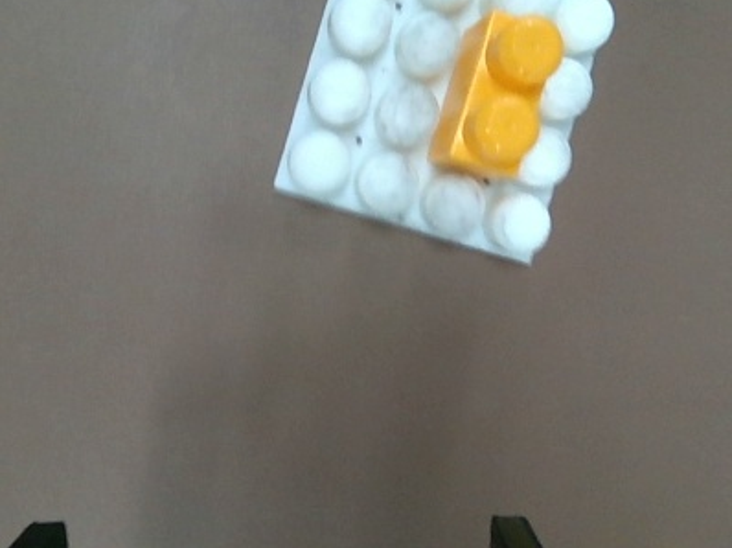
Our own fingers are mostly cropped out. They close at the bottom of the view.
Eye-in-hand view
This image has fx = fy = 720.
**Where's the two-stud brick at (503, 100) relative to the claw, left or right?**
From what I can see, right.

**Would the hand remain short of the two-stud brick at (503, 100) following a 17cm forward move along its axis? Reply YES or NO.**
NO.

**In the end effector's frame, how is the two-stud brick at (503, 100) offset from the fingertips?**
It's 7.9cm right, 11.6cm up and 12.7cm forward.

